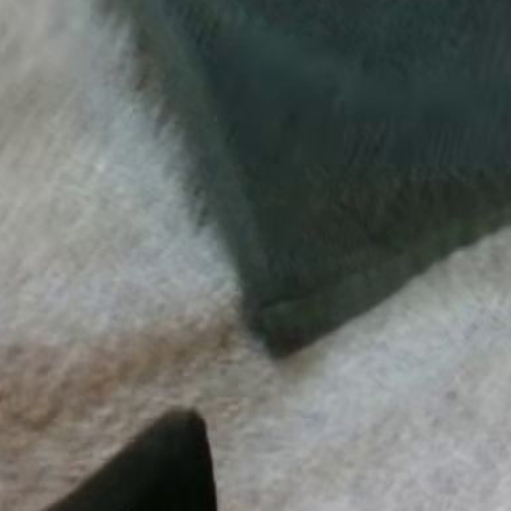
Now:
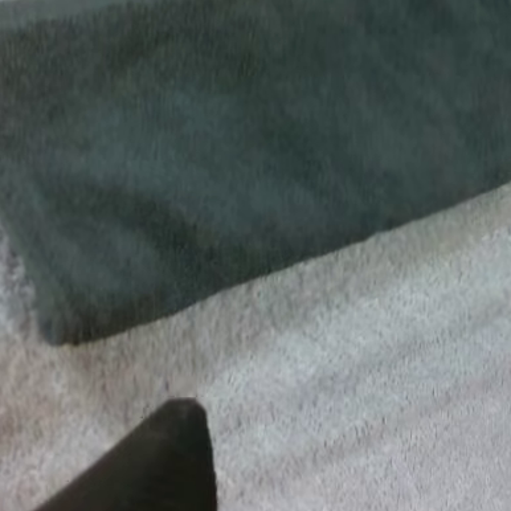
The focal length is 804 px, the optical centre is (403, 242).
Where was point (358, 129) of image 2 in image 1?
out of view
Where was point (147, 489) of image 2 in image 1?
on the gripper
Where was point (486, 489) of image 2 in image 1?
out of view
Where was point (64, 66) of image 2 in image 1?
out of view
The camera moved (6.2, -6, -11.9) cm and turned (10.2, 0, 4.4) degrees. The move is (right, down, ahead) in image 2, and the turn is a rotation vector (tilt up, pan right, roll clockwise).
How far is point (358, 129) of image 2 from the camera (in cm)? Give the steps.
Match in image 1: out of view, so can't triangulate
Depth by eye ~ 38.8 cm
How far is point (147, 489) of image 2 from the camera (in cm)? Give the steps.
Match in image 1: it moves with the camera, so can't triangulate
Depth by eye ~ 7.7 cm
